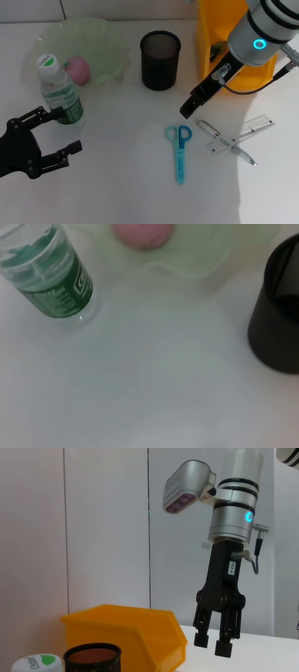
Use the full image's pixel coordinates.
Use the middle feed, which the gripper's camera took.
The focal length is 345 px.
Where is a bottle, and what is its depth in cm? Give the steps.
Position in the image: (46, 272)
Edge pixels: (11, 283), (74, 248)
Apparent size = sqrt((74 - 11)^2 + (283 - 248)^2) = 72 px
Actual size ≈ 5.7 cm
Depth = focal length * actual size / apparent size = 345 * 5.7 / 72 = 27.3 cm
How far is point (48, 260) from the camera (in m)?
0.262
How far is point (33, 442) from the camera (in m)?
0.324
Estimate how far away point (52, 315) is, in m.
0.321
